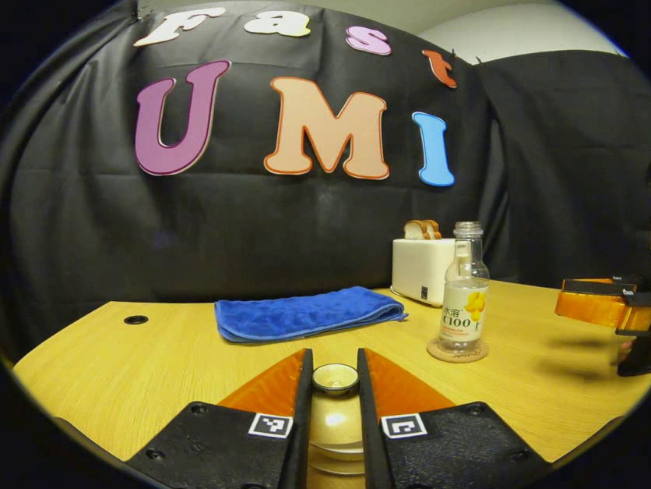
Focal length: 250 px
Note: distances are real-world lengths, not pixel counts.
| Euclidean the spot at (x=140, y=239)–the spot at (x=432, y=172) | 847 mm |
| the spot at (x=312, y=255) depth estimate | 611 mm |
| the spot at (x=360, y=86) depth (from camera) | 612 mm |
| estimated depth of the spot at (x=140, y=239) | 467 mm |
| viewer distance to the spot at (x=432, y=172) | 716 mm |
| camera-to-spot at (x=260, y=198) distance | 557 mm |
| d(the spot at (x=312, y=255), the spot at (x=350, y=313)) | 232 mm |
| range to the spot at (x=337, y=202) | 623 mm |
